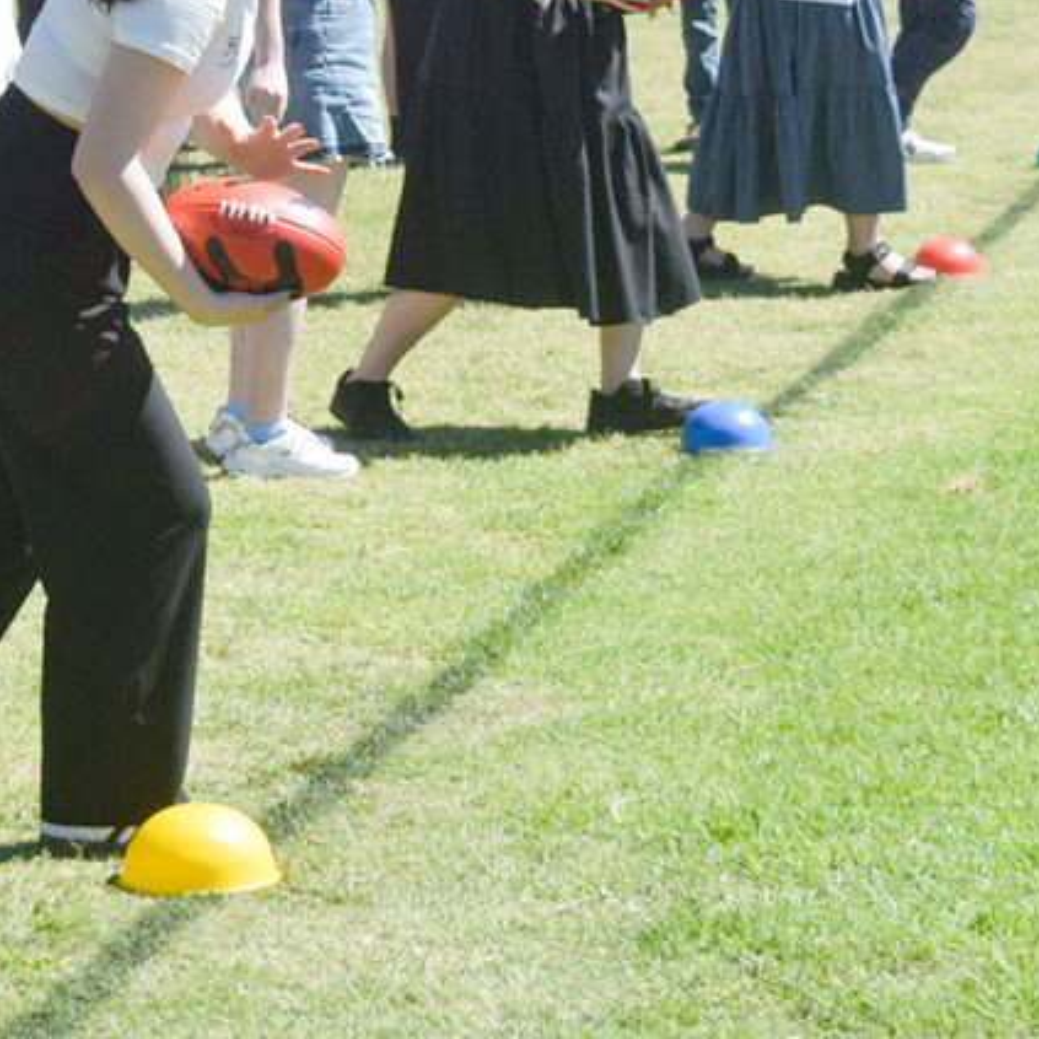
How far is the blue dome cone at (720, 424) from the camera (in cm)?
833.6
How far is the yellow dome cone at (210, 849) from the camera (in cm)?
521.1
